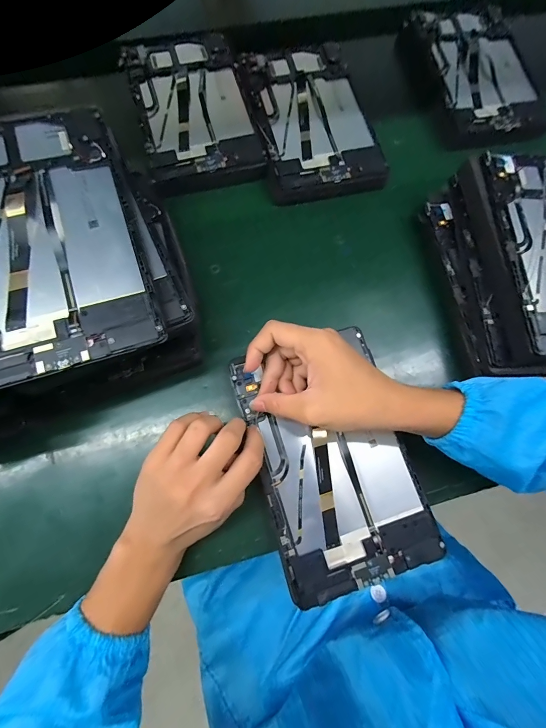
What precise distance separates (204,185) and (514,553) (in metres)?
0.694

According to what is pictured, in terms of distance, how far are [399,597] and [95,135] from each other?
614 mm

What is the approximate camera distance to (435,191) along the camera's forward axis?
39.3cm

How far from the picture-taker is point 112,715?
235 mm

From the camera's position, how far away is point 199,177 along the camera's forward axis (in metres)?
0.393

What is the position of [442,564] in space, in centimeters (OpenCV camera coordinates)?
(23.4, 27.8, 43.0)

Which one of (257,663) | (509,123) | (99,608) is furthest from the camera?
(509,123)

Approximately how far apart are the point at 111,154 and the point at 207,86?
0.256 metres

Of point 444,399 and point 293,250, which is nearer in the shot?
point 444,399

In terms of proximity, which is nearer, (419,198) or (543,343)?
(543,343)

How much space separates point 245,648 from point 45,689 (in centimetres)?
24.7

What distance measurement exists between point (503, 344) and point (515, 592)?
408 millimetres

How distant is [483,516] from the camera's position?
20.01 inches

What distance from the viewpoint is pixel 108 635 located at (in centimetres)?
25.0

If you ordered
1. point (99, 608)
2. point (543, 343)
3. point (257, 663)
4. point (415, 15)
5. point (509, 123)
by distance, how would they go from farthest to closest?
1. point (415, 15)
2. point (509, 123)
3. point (257, 663)
4. point (543, 343)
5. point (99, 608)

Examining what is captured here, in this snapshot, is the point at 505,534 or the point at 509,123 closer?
the point at 509,123

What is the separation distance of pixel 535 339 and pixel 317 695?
1.202 ft

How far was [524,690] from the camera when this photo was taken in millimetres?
197

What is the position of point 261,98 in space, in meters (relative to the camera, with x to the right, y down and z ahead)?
(-0.016, -0.367, 0.431)

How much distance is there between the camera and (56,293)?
0.800 feet

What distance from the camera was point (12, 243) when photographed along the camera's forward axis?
0.817ft

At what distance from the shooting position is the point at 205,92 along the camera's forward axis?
0.432m

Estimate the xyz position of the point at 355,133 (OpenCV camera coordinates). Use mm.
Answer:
(112, -314, 425)
